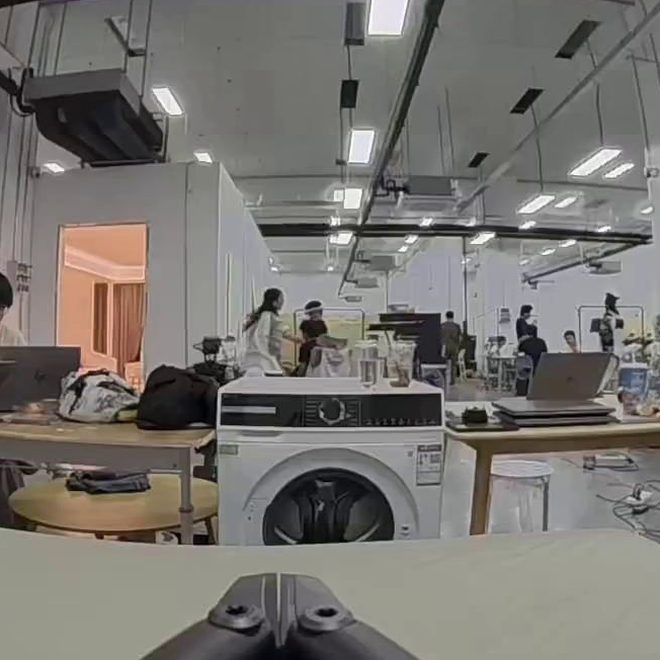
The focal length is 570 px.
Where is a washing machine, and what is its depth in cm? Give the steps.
Location: (324, 461)
Endpoints: (217, 460), (442, 460)
Apparent span = 442 - 217 = 225 px
Real span: about 57.9 cm
Depth = focal length * real span / apparent span = 570 * 57.9 / 225 = 146.7 cm
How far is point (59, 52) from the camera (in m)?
5.985
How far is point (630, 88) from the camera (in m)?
6.147
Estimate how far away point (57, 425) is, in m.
1.514
